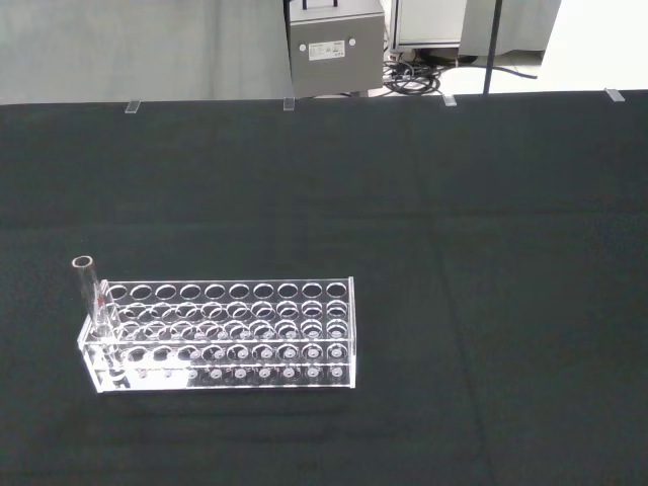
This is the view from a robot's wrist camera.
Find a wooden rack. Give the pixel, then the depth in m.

Wooden rack not found.

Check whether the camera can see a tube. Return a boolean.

True

